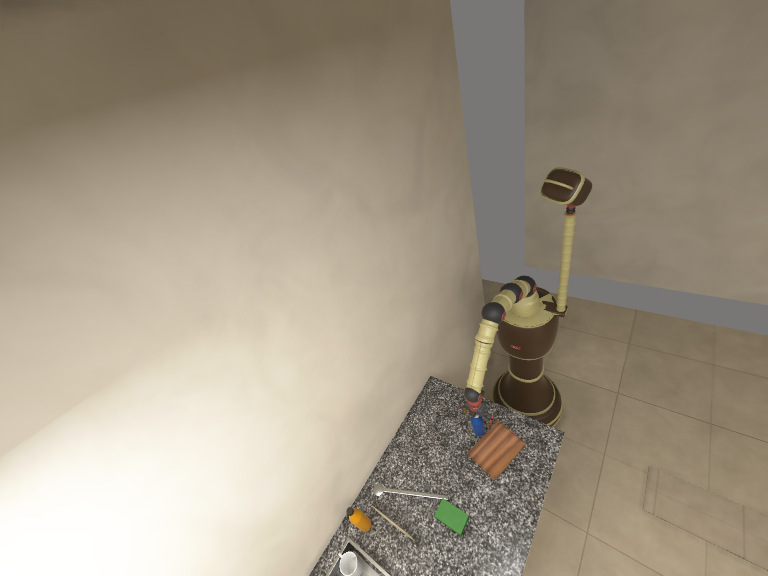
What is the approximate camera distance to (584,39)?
2.35 m

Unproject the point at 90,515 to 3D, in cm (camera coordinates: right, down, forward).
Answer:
(-71.8, 55.7, 78.1)

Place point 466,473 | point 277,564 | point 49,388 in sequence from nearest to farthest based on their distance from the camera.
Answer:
1. point 49,388
2. point 277,564
3. point 466,473

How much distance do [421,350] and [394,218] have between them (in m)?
0.89

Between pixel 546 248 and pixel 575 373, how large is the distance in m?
1.48

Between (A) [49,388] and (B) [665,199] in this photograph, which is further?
(B) [665,199]

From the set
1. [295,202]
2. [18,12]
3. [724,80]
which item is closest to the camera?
[18,12]

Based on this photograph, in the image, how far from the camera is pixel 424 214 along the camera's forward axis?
1693 mm

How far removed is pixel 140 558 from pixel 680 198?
391.3 centimetres

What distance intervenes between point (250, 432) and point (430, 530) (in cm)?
105.9

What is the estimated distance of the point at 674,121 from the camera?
7.777 feet

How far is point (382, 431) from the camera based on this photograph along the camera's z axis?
181.9 centimetres

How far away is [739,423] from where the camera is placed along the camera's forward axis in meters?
2.25

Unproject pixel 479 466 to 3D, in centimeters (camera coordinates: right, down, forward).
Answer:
(50.5, 94.5, 168.9)

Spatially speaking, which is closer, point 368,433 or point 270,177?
point 270,177

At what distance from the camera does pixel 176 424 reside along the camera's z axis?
0.90 m

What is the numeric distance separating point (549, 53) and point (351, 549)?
3.59 m

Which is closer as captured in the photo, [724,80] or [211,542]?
[211,542]

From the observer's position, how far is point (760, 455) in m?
2.10

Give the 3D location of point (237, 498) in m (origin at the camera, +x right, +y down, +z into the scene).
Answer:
(-0.513, 0.737, 1.118)

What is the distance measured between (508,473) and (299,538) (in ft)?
3.44

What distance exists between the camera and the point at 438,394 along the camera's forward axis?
205.8cm

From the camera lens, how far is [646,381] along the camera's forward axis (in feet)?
8.62
